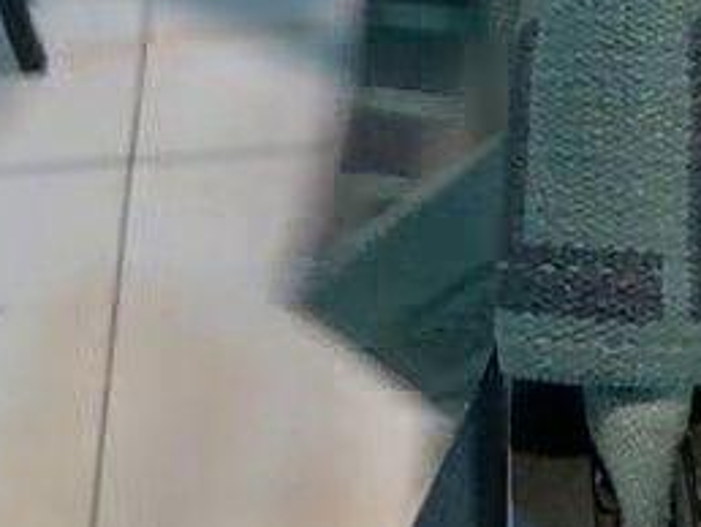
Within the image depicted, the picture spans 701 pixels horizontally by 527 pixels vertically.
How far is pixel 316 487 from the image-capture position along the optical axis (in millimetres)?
879

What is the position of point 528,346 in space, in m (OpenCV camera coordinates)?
(0.013, 0.006, 0.079)

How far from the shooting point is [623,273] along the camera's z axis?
7.6 cm

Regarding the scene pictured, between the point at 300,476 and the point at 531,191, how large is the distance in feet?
2.698

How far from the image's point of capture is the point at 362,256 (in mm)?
129

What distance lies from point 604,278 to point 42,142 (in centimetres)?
103.7

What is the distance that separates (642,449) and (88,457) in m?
0.870

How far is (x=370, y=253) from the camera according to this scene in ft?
0.421

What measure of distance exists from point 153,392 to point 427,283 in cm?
82.4

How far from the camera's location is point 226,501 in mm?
881

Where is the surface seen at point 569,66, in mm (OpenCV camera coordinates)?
(16, -15, 81)

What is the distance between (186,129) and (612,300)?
1.012 m

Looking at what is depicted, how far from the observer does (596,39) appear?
8.0cm

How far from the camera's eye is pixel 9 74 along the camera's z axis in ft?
3.654

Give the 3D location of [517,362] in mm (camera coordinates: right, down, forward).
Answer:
(12, 7, 79)

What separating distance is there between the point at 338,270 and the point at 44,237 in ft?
3.000

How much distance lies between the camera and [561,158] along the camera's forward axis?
80mm

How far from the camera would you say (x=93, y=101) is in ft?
3.567

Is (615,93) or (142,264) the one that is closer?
(615,93)
